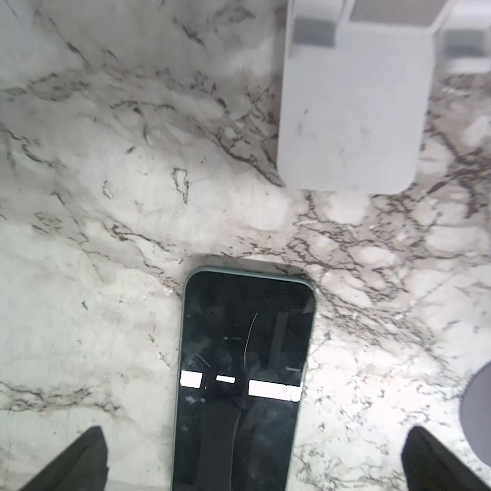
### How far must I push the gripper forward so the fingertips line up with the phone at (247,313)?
About 7.5 centimeters.

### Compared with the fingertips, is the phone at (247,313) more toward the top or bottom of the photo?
Top.

